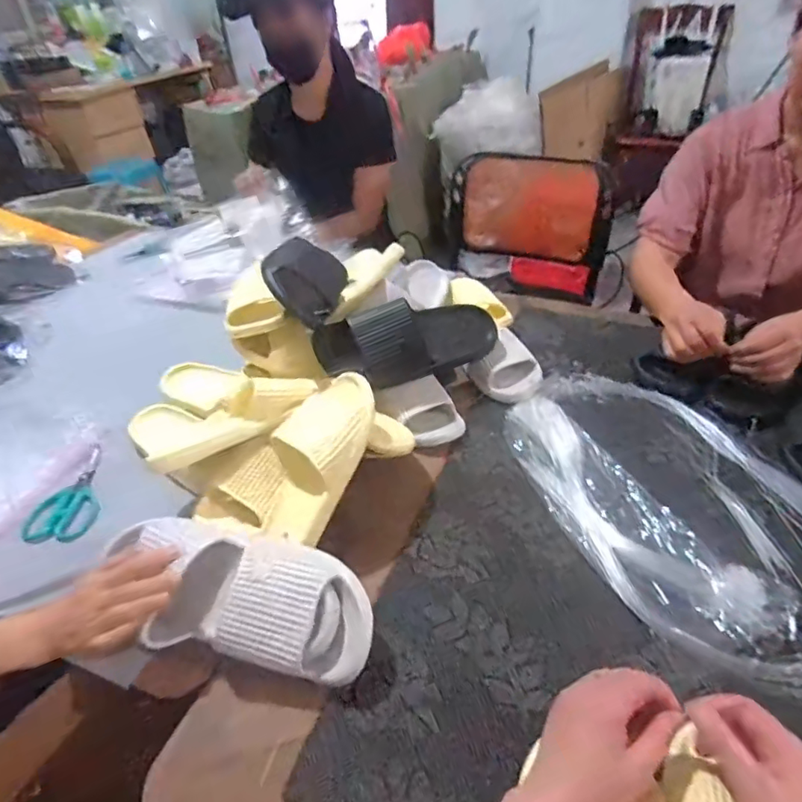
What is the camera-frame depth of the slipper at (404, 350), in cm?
81.3
